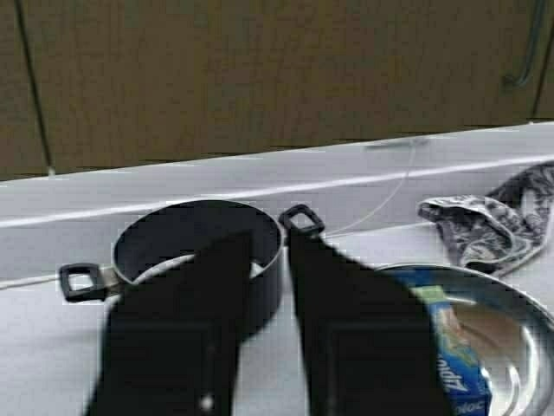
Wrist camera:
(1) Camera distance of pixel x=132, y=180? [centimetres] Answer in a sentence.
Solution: Looking through the camera, pixel x=132, y=180 is about 84.2 centimetres away.
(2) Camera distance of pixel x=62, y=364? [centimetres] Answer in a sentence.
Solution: Looking through the camera, pixel x=62, y=364 is about 70.8 centimetres away.
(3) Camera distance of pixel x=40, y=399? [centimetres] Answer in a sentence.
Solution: Looking through the camera, pixel x=40, y=399 is about 66.0 centimetres away.
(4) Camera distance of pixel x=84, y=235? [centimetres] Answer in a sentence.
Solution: Looking through the camera, pixel x=84, y=235 is about 86.5 centimetres away.
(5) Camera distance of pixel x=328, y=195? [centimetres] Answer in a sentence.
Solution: Looking through the camera, pixel x=328, y=195 is about 90.9 centimetres away.
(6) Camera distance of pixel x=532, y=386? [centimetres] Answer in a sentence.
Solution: Looking through the camera, pixel x=532, y=386 is about 64.3 centimetres away.
